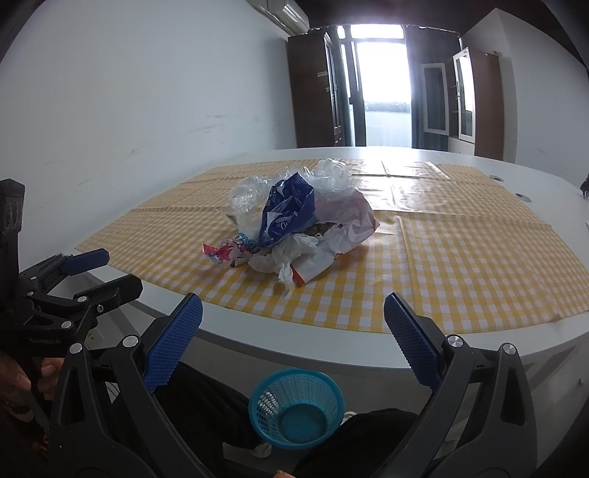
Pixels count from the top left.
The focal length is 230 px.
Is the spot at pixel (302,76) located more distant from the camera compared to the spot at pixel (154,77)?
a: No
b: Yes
b
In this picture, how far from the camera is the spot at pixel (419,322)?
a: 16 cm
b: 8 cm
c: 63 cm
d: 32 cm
b
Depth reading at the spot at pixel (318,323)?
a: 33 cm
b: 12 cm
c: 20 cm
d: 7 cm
c
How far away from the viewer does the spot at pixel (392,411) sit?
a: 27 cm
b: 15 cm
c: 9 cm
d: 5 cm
a
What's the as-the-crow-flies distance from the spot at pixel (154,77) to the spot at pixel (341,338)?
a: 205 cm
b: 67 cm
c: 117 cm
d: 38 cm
c
